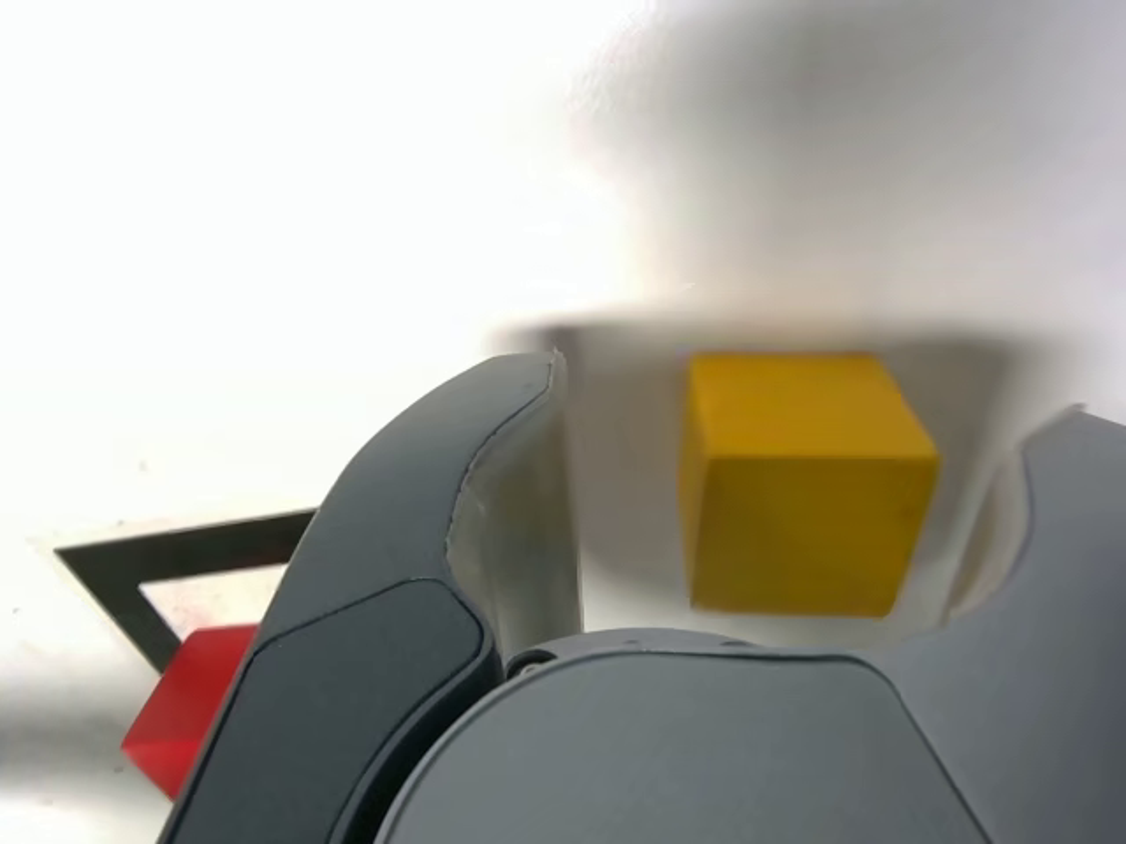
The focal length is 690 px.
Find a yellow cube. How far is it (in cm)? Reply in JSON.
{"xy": [806, 456], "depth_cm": 11.5}
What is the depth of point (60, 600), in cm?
21.7
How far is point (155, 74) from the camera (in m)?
0.13
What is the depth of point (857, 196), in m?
0.13
